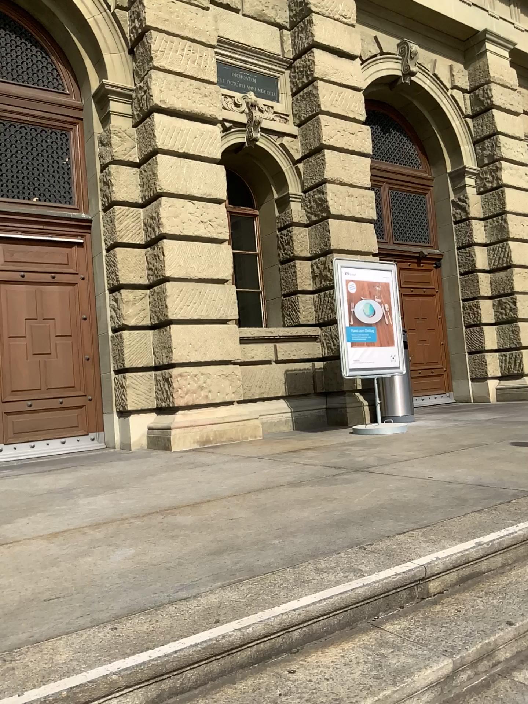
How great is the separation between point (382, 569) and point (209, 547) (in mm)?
773

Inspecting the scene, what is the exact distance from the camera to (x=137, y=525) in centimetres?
299

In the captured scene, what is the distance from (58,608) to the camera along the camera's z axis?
6.34ft

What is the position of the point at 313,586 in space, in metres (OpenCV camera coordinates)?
(0.17, 0.81, 1.96)

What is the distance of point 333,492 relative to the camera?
3.43 m

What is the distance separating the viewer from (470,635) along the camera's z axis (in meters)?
1.85

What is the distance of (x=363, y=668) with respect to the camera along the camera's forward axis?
5.53 feet

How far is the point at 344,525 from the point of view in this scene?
2697 millimetres

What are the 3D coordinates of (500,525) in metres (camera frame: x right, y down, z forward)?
(0.99, 0.75, 2.44)

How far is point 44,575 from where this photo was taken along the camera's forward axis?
2.30m

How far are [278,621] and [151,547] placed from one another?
0.97 meters

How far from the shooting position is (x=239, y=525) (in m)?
2.83

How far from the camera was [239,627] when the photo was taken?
1.69 meters

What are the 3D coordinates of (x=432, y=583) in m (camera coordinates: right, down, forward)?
(0.63, 0.89, 2.19)

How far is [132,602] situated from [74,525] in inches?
53.1
